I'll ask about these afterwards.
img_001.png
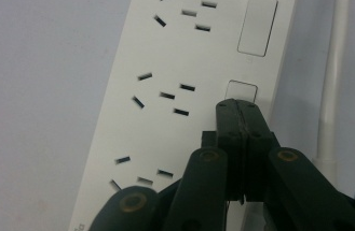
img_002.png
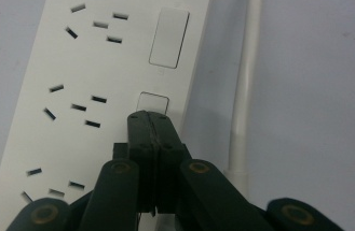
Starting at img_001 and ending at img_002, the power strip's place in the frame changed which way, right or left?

Left.

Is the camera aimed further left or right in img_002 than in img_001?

Right.

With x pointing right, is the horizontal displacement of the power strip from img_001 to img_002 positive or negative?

Negative.

